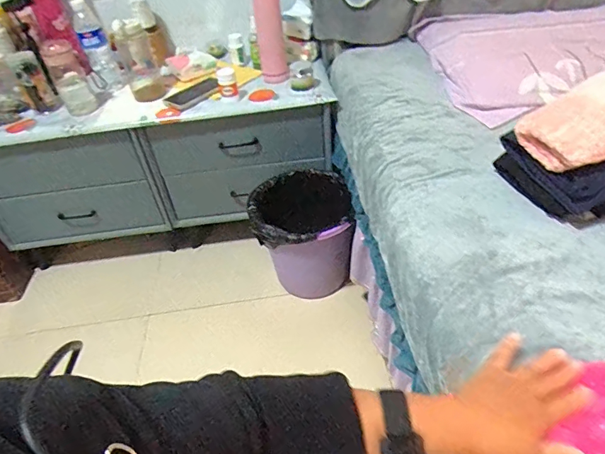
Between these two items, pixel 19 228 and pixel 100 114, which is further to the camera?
pixel 19 228

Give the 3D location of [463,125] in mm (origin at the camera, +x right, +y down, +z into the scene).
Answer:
(308, -195, 819)

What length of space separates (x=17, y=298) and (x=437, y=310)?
1344 millimetres

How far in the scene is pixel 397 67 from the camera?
1.035 meters

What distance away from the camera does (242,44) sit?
47.56 inches

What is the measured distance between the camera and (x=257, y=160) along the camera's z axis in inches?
45.98

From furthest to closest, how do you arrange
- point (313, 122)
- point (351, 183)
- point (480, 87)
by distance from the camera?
point (313, 122) → point (351, 183) → point (480, 87)

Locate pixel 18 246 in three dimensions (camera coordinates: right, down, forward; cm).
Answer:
(-85.1, 5.8, 128.3)

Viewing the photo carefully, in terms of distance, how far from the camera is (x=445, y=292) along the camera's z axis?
558 millimetres

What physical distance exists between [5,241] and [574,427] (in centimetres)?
143.6

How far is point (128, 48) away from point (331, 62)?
0.562 meters

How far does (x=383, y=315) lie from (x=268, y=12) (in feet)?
2.563

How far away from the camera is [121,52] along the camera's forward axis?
1165 millimetres

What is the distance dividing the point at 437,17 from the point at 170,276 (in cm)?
111.5

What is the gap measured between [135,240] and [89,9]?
670mm

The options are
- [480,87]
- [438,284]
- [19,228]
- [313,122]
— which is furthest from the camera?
[19,228]

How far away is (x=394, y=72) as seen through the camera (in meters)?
1.023

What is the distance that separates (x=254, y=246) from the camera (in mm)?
1403

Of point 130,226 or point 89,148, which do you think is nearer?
point 89,148

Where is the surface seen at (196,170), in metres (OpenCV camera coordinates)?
(-0.295, -0.156, 1.186)

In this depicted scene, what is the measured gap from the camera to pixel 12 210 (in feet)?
3.989

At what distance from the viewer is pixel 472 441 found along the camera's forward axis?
0.356m

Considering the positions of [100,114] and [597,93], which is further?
[100,114]
